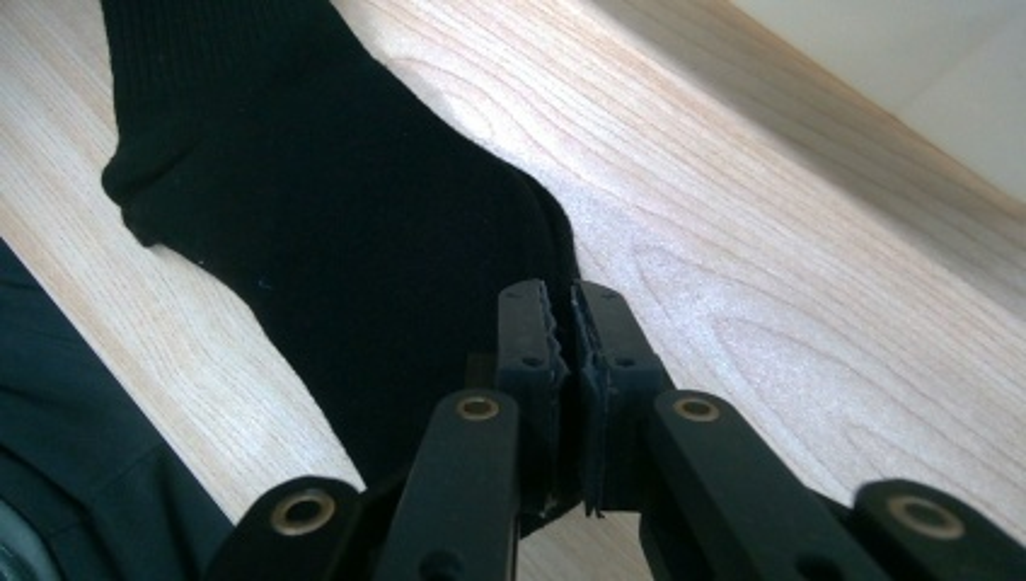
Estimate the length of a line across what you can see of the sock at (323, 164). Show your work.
Physical size ~ 8.1 cm
Opposite edges: (213, 275), (403, 85)
Size in pixels = sqrt((403 - 213)**2 + (275 - 85)**2) = 269 px
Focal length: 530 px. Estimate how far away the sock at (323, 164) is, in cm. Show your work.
Distance = focal length * physical size / size in pixels = 530 * 8.1 / 269 = 16.0 cm
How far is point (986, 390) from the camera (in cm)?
12.6
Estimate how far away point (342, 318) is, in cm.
14.0
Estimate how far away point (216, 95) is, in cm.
16.6
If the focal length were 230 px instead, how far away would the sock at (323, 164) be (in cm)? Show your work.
Distance = focal length * physical size / size in pixels = 230 * 8.1 / 269 = 6.9 cm
